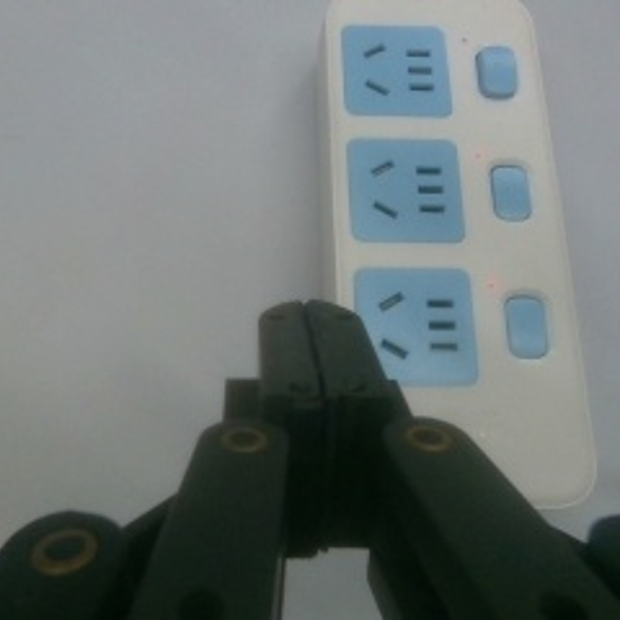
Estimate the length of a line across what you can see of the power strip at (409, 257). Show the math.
Actual span ~ 7.2 cm
Endpoints: (326, 269), (564, 237)
Span in pixels = sqrt((564 - 326)**2 + (269 - 237)**2) = 240 px
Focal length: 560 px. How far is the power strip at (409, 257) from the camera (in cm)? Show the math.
Distance from the camera = focal length * actual span / span in pixels = 560 * 7.2 / 240 = 16.8 cm
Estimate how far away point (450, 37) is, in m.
0.18
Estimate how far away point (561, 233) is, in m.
0.17
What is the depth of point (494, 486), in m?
0.06
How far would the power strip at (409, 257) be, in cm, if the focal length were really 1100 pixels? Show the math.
Distance from the camera = focal length * actual span / span in pixels = 1100 * 7.2 / 240 = 33.0 cm
